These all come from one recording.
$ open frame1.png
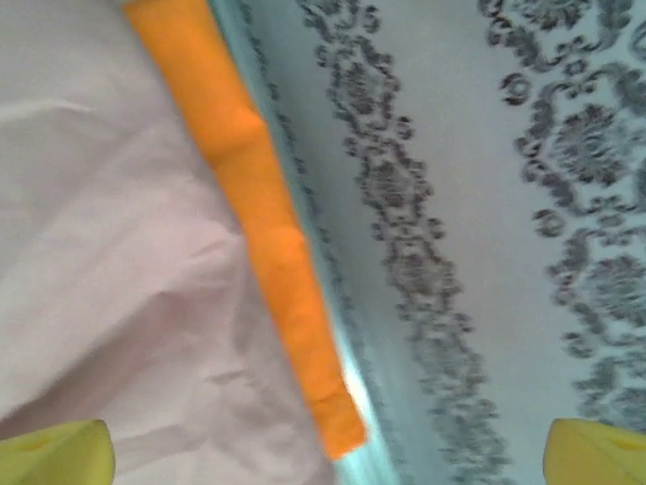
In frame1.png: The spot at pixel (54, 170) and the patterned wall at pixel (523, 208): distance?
about 7.7 inches
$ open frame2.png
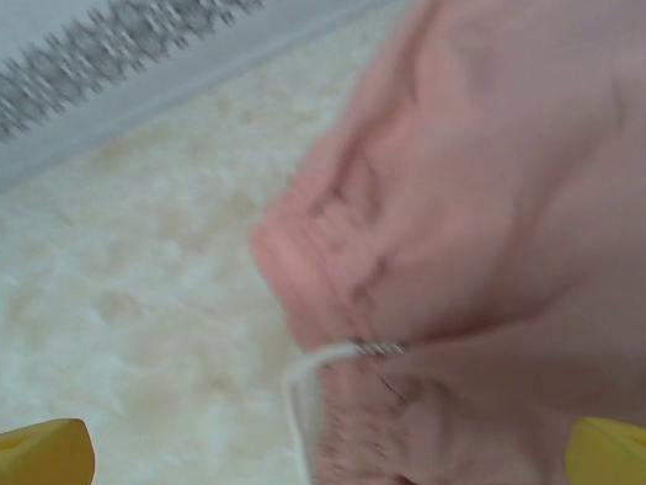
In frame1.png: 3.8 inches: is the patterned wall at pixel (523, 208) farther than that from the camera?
yes
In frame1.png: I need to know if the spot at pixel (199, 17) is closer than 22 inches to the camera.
yes
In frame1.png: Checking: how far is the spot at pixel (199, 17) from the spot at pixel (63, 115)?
about 3.8 inches
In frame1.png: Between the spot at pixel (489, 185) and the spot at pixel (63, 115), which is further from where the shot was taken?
the spot at pixel (489, 185)
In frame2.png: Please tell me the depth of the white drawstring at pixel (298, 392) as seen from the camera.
about 11.0 inches
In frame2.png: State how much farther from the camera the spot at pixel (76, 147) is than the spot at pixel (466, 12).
about 14.7 inches
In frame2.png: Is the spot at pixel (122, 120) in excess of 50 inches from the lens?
no
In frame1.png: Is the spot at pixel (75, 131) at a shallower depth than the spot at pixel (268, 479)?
yes
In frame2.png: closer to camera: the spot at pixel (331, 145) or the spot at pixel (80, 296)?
the spot at pixel (331, 145)
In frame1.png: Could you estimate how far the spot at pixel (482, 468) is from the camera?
about 12.4 inches
